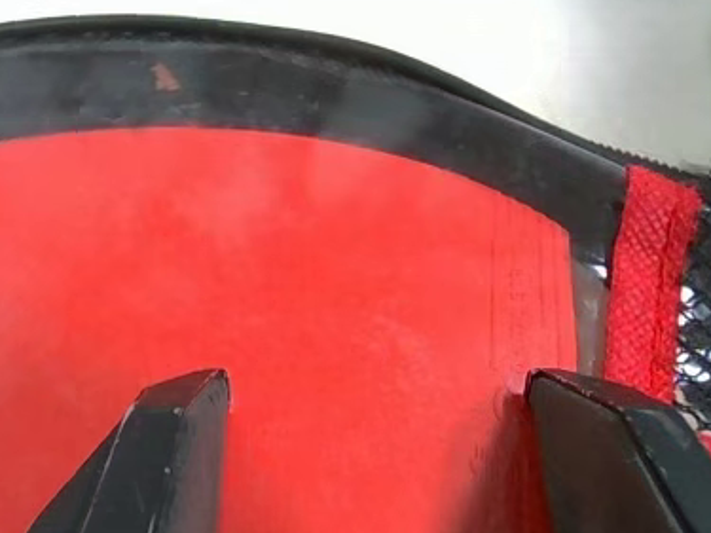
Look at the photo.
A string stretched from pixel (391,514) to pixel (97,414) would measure 4 cm.
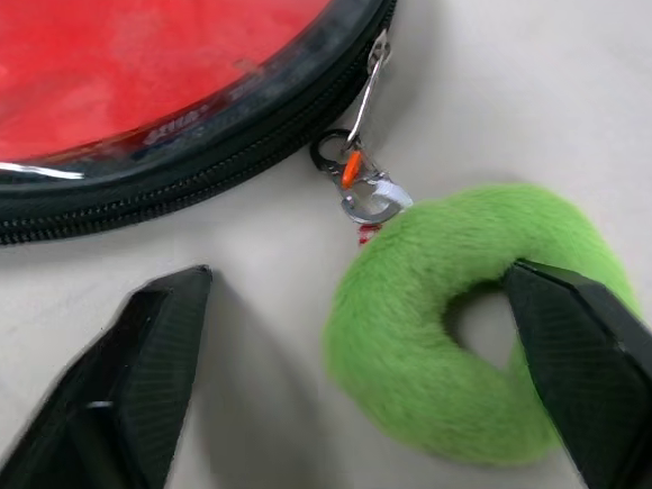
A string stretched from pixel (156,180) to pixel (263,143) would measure 3 cm.
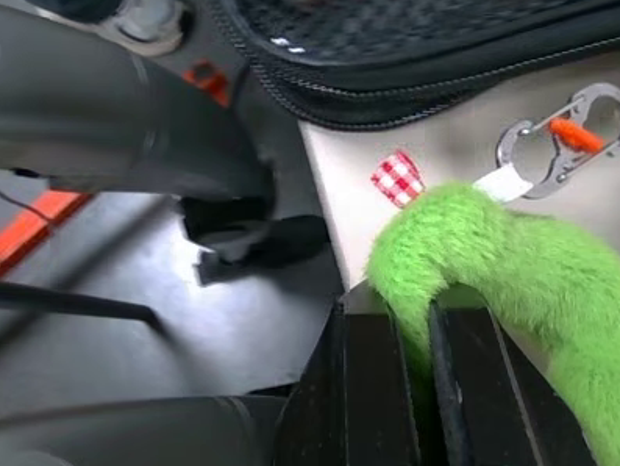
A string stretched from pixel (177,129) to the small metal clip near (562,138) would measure 35 cm.
